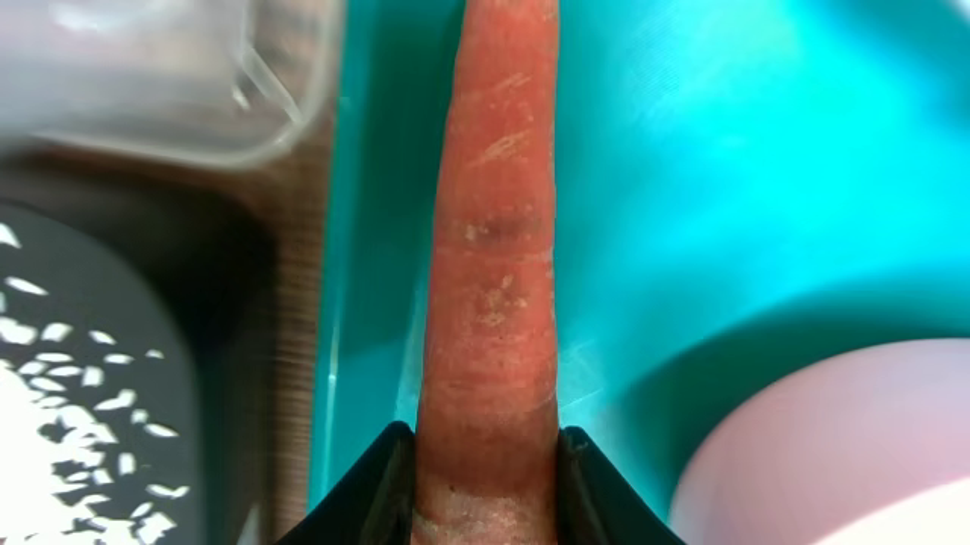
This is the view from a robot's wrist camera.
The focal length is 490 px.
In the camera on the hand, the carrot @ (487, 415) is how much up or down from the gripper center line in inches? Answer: up 0.7 inches
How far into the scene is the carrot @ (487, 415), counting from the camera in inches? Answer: 3.0 inches
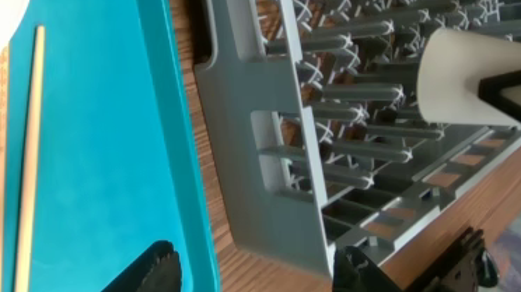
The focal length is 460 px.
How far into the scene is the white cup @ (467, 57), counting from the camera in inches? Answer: 13.6 inches
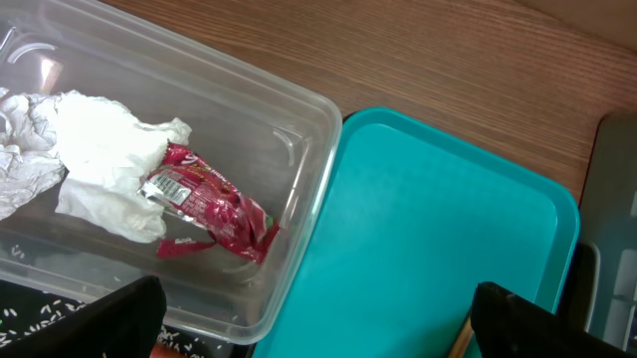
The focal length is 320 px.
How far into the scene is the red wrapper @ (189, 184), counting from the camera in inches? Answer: 9.9 inches
